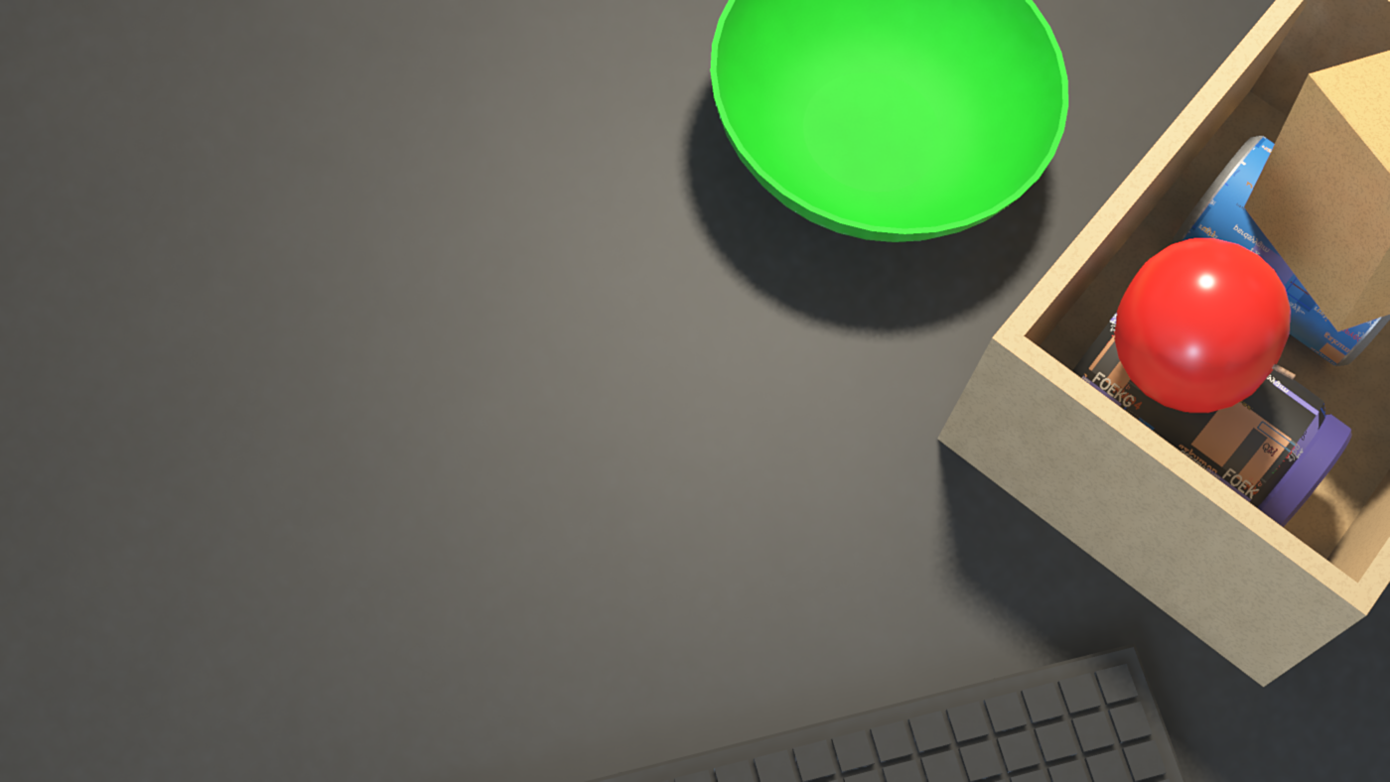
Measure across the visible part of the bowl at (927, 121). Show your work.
Physical size ~ 17.9 cm
Edges: (722, 121), (1064, 121)
Size in pixels = 1064 - 722 = 342 px
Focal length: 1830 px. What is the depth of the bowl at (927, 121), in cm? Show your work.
Distance from the camera = focal length * physical size / size in pixels = 1830 * 17.9 / 342 = 95.8 cm
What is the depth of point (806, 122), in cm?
100.3
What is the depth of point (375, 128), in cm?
98.3
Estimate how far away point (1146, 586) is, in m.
0.904
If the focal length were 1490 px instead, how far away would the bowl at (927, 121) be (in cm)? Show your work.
Distance from the camera = focal length * physical size / size in pixels = 1490 * 17.9 / 342 = 78.0 cm
